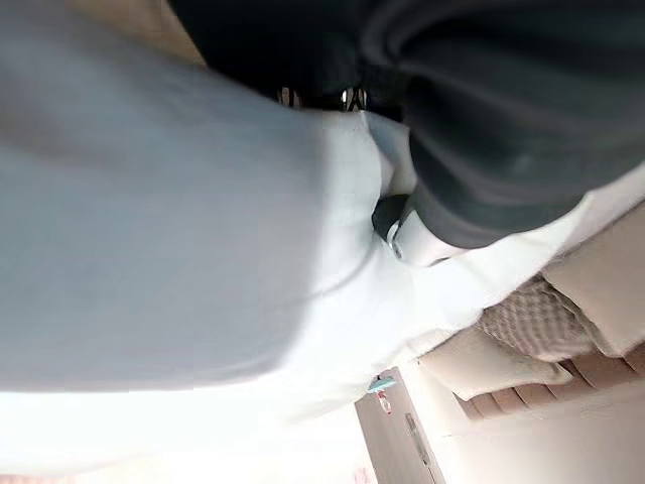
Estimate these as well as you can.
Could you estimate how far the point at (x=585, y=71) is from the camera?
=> approx. 3.5 in
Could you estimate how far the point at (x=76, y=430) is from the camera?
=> approx. 4.4 in
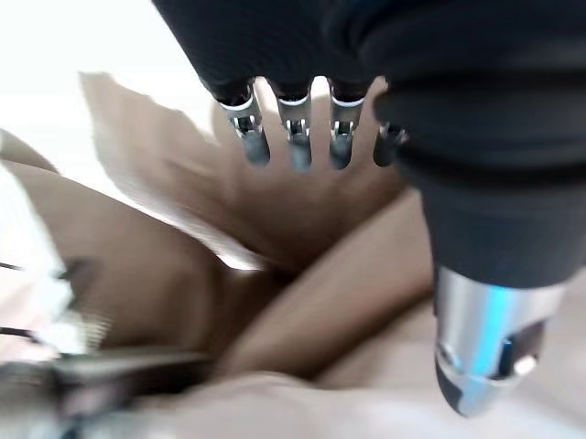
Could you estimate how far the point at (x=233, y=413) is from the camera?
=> approx. 6.6 in
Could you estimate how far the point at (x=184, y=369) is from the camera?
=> approx. 5.8 in
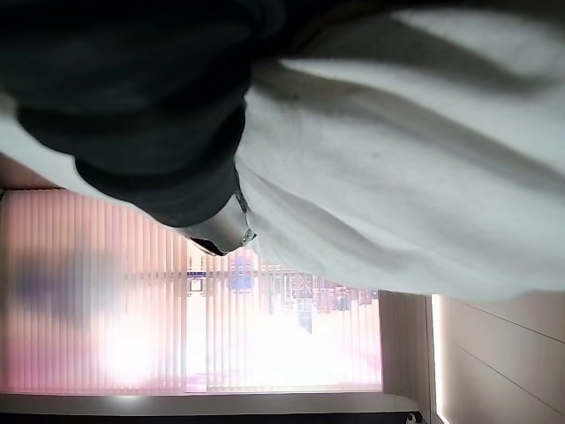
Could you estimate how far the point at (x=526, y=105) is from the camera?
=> approx. 2.6 in
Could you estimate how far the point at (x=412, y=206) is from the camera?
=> approx. 3.5 in
